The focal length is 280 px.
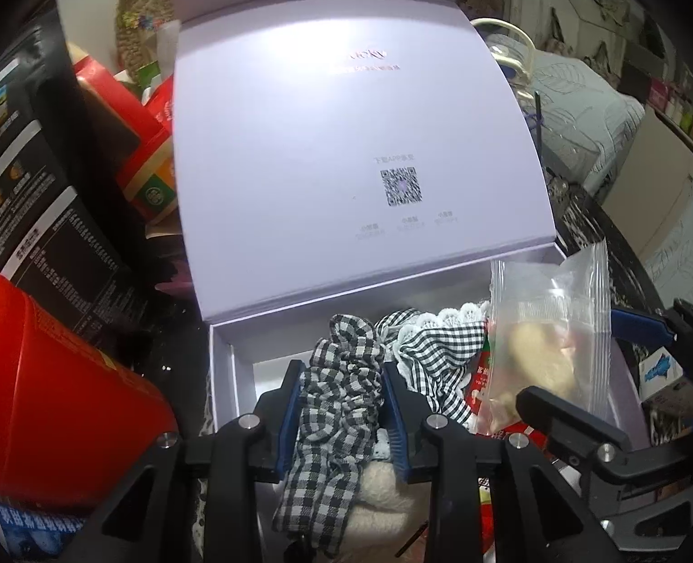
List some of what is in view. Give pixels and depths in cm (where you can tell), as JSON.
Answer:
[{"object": "lace-trimmed gingham cloth", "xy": [441, 347]}, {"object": "black-and-white checked scrunchie", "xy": [337, 415], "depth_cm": 9.0}]

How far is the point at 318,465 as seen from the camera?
0.253 feet

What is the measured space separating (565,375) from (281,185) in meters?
0.157

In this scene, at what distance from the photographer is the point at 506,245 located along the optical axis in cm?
14.2

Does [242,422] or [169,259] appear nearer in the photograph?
[242,422]

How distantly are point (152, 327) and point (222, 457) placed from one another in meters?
0.168

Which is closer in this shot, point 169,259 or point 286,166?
point 286,166

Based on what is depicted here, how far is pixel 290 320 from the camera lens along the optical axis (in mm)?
140

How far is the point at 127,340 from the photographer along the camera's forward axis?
15.3cm

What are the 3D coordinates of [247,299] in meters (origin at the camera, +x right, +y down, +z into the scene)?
(-0.047, 0.008, 0.127)

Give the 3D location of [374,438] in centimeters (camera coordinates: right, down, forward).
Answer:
(1.0, 5.4, 8.6)

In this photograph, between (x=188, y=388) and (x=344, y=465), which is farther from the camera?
(x=188, y=388)

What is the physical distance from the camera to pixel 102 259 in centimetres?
12.0

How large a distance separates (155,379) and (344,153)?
201mm

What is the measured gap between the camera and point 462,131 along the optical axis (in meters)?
0.134

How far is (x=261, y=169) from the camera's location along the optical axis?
4.87 inches

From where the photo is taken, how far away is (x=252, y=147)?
0.401 feet

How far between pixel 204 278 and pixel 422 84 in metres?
0.163
